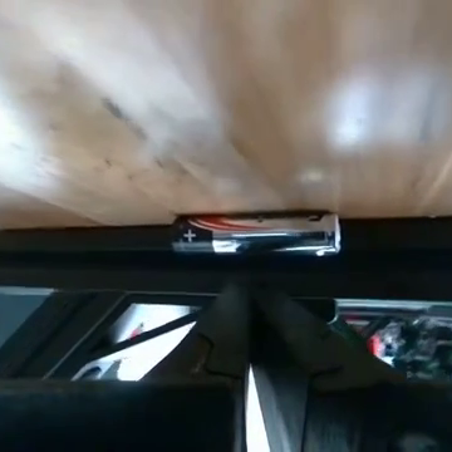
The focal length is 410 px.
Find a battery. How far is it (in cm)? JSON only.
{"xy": [254, 232], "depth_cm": 10.6}
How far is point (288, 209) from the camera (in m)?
0.102
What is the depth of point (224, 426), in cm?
3.5
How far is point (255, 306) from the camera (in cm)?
8.8
